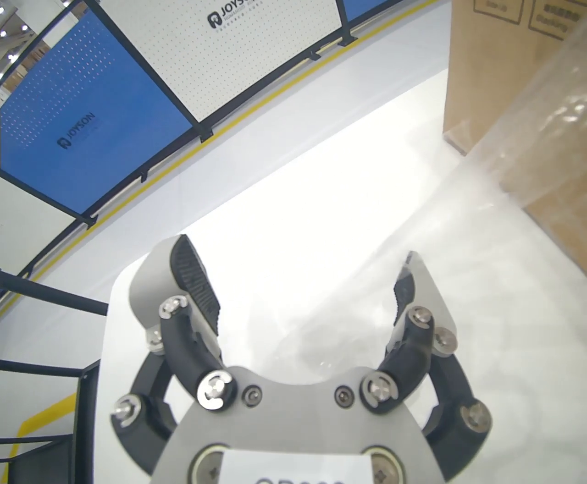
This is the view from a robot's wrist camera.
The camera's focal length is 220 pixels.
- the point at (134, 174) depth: 1.93 metres
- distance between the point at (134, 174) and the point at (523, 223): 2.51 metres
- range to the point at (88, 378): 0.59 metres
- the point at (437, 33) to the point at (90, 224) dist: 3.34 metres
